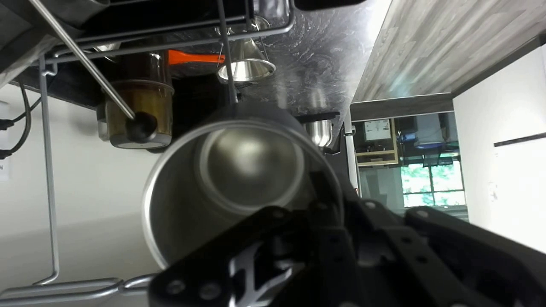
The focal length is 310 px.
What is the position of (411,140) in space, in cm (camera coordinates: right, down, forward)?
(229.6, -23.6, 519.5)

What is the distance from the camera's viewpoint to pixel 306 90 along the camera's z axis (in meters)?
1.033

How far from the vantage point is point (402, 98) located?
511.0 cm

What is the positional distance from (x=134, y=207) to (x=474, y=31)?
3229 mm

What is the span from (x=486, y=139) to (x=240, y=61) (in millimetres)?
4439

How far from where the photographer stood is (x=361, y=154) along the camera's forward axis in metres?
5.582

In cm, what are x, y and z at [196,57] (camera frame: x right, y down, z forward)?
(-16.3, -20.9, 67.4)

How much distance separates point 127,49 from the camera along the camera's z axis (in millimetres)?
270

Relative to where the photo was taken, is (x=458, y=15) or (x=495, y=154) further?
(x=495, y=154)

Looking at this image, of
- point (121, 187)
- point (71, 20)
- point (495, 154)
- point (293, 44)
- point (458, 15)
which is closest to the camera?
point (71, 20)

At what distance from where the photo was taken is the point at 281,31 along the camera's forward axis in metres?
0.255

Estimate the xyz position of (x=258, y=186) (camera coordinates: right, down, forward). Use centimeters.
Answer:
(-1.0, 2.1, 20.7)

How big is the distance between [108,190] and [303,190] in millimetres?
630

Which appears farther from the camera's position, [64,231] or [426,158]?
[426,158]

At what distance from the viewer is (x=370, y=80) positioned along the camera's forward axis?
13.653 feet

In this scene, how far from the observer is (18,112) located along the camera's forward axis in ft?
1.626

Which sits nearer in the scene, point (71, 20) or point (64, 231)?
point (71, 20)

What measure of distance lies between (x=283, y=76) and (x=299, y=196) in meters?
0.714

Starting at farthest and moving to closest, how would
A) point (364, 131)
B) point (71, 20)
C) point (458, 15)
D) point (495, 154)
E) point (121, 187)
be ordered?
point (364, 131), point (495, 154), point (458, 15), point (121, 187), point (71, 20)

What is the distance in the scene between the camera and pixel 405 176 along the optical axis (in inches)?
206.11

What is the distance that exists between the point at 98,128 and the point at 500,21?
3.238 metres

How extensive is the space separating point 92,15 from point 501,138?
4459 mm

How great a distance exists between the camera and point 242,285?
3.93 inches
